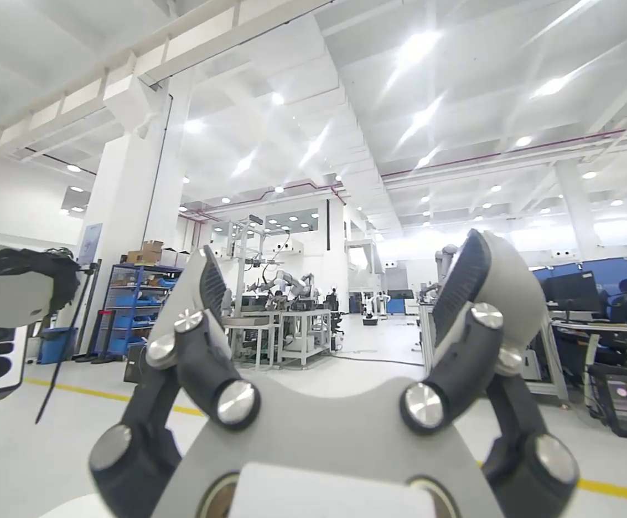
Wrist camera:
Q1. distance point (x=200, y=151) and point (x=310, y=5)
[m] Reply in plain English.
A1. It comes to 4.00m.

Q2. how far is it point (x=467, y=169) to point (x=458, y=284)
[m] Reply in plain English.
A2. My estimate is 7.46m.

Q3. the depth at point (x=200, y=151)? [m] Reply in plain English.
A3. Roughly 5.83m.

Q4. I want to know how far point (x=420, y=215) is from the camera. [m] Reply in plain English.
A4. About 7.39m.

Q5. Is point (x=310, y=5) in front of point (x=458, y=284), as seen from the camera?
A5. no

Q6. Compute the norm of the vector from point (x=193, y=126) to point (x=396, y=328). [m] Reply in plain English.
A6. About 6.74m apart.

